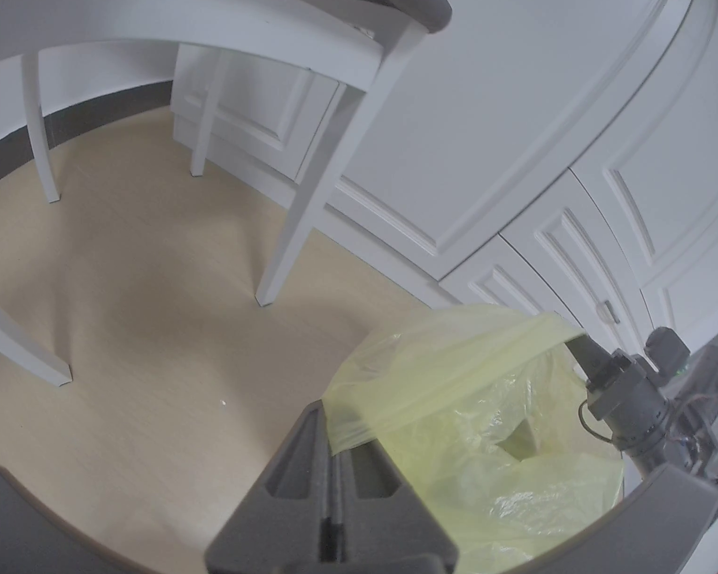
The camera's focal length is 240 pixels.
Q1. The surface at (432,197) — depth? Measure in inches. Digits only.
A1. 17.6

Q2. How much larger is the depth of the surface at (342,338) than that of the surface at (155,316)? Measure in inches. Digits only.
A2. 6.5

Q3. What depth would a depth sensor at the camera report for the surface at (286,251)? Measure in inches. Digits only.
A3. 11.6

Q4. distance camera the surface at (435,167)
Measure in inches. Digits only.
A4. 16.0

